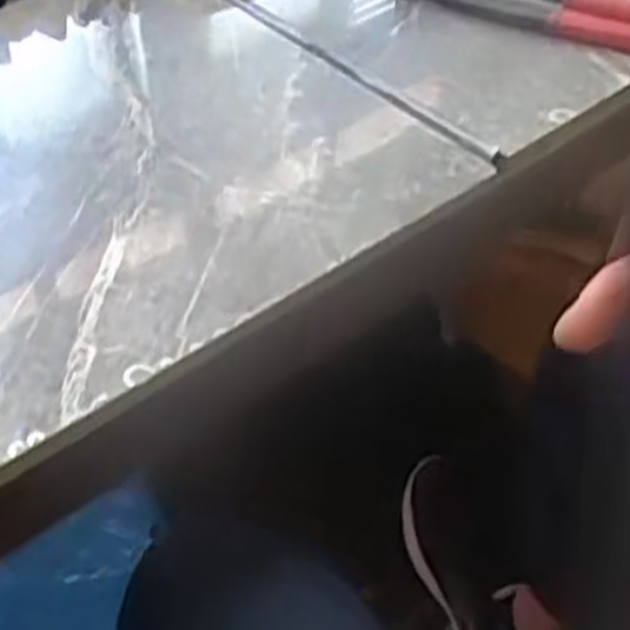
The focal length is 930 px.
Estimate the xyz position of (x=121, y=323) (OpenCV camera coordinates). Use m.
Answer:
(-0.075, 0.003, 0.359)

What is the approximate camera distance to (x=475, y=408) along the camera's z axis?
1.302m

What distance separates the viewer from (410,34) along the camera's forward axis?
49.7 cm

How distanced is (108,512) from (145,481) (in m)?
0.071

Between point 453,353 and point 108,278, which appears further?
point 453,353

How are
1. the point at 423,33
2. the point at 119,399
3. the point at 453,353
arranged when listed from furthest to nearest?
1. the point at 453,353
2. the point at 423,33
3. the point at 119,399

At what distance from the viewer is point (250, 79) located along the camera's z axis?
47.3 cm

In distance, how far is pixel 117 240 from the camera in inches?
15.31

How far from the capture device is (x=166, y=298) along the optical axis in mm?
368

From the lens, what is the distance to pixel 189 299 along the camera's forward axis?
0.368m

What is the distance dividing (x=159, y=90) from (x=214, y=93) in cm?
3.0

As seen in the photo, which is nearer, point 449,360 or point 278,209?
point 278,209

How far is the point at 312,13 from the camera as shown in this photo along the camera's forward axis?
0.513 meters

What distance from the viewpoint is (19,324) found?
0.362 metres

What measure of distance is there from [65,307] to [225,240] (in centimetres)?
7.3

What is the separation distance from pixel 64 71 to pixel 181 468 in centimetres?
82.0

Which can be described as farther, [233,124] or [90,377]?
[233,124]

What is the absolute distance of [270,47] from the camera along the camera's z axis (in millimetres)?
497

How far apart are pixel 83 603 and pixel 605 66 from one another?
2.777 ft

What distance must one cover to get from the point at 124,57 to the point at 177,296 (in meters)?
0.183

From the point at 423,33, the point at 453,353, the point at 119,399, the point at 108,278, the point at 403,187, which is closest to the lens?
the point at 119,399

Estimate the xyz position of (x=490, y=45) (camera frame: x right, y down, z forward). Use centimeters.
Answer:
(9.3, -14.3, 49.0)

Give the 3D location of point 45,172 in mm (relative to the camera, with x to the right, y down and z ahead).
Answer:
(-125, -66, 418)
